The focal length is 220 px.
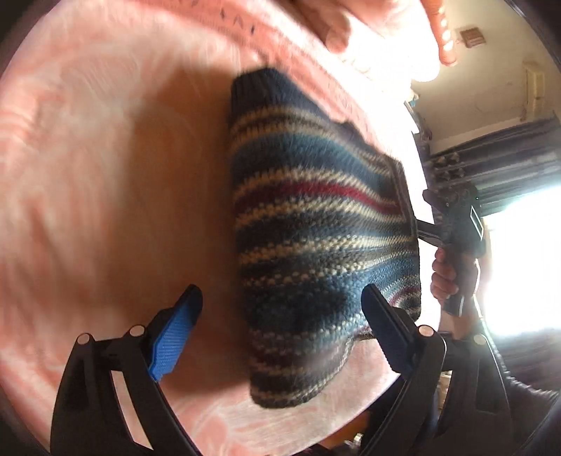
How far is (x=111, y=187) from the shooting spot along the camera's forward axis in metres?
0.103

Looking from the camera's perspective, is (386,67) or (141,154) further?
(386,67)

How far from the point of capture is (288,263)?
11.1 cm

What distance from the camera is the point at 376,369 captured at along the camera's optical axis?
0.948 ft

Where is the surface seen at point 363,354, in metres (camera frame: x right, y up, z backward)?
(0.122, -0.184, -0.267)

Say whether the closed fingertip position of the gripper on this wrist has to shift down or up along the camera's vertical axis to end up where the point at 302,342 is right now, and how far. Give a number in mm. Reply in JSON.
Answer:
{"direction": "down", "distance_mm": 25}

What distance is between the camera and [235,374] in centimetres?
13.9

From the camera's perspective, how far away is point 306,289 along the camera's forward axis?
11.0 centimetres

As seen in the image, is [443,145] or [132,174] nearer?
[132,174]

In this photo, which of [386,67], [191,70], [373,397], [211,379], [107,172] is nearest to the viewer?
[107,172]

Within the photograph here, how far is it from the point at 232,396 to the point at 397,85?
1.092 m

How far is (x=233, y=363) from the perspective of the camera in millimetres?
140

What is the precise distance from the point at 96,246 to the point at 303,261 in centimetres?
12.3

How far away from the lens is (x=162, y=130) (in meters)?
0.129

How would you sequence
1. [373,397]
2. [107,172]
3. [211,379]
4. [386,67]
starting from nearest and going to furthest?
[107,172] → [211,379] → [373,397] → [386,67]

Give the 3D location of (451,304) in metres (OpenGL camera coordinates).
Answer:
(0.207, -0.090, -0.190)

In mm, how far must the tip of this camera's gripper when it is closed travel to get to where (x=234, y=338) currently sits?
60

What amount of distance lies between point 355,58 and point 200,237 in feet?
2.139

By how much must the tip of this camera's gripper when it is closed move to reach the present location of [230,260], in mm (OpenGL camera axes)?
(-37, 12, -26)

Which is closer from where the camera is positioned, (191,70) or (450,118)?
(191,70)

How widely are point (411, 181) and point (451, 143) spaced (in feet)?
7.973

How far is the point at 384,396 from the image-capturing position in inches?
11.60

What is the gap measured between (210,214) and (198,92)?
0.112 m

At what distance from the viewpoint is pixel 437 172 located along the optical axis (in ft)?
7.019

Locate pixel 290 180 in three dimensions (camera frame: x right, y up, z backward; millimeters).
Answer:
(5, 28, -116)

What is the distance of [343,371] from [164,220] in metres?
0.270

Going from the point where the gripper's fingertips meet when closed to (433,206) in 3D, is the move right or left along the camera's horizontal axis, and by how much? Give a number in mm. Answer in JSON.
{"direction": "right", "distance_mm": 213}
